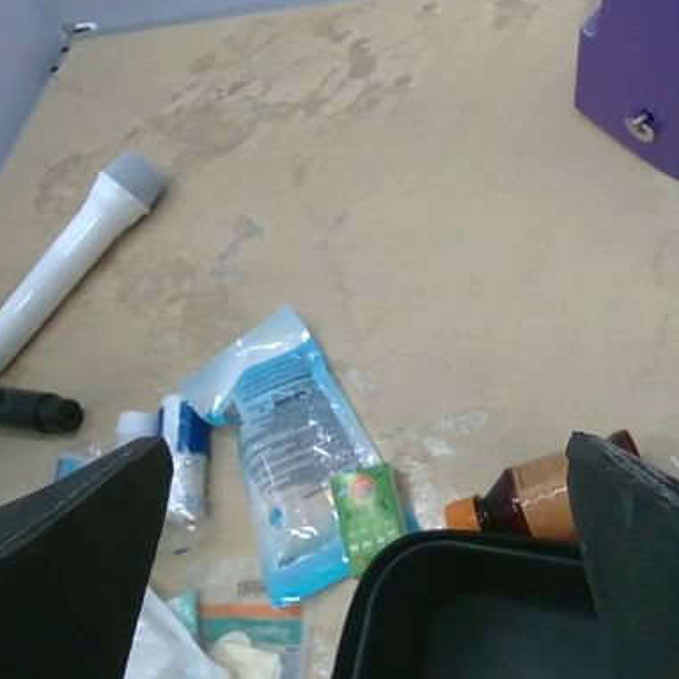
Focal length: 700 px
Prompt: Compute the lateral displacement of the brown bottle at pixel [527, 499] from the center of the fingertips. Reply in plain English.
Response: The side-to-side move that centers the gripper on the brown bottle at pixel [527, 499] is 7.5 cm to the right.

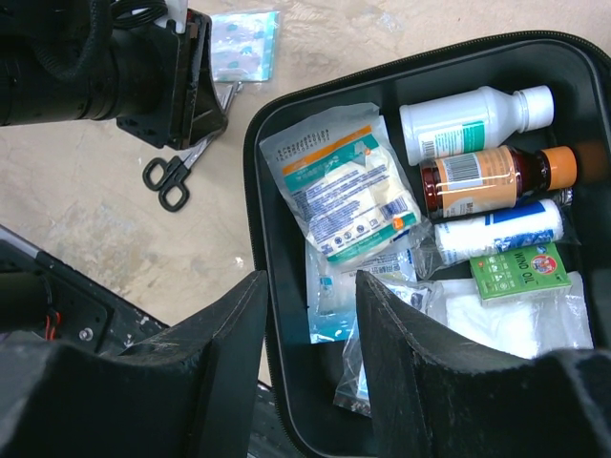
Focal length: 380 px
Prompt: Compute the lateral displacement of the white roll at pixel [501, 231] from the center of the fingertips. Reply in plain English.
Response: The side-to-side move that centers the gripper on the white roll at pixel [501, 231] is 13.1 cm to the right.

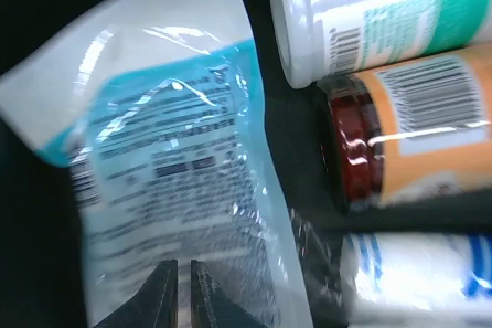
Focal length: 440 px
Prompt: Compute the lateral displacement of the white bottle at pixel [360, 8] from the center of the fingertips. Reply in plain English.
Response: The side-to-side move that centers the gripper on the white bottle at pixel [360, 8] is 4.8 cm to the right.

